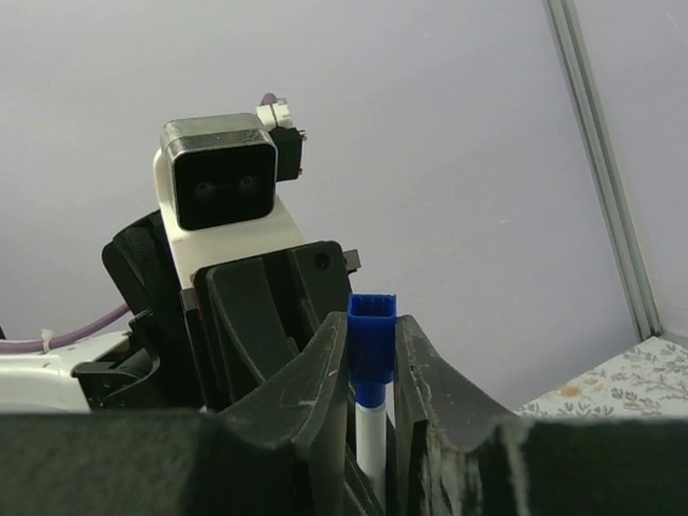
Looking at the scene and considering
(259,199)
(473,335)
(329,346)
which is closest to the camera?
(329,346)

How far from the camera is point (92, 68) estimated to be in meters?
0.684

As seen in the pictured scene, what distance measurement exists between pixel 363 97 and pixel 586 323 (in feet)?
1.741

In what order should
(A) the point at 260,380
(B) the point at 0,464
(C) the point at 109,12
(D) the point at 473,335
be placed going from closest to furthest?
(B) the point at 0,464, (A) the point at 260,380, (C) the point at 109,12, (D) the point at 473,335

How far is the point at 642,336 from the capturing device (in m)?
0.889

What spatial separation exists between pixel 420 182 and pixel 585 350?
41.6 centimetres

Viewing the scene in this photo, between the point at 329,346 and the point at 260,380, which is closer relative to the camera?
the point at 329,346

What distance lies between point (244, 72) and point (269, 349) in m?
0.608

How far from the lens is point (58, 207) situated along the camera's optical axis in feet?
2.281

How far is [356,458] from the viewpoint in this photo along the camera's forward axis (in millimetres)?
162

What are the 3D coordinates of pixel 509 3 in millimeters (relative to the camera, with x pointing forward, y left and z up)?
(781, -251, 387)

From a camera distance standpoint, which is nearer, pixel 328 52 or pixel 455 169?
pixel 328 52

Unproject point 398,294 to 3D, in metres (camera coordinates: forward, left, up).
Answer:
(0.800, -0.084, -0.056)

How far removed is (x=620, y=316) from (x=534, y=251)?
21.1 centimetres

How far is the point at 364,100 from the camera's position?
75.6 cm

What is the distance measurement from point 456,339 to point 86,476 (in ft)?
2.716

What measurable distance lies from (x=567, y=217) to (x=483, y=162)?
6.97 inches

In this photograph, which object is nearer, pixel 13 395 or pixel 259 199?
pixel 259 199

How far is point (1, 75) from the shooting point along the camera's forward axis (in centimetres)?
66.7

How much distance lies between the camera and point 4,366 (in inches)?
14.88

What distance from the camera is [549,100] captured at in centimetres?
81.3

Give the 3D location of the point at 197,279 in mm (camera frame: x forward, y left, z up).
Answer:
(207, 57, -9)

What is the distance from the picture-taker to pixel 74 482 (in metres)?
0.032
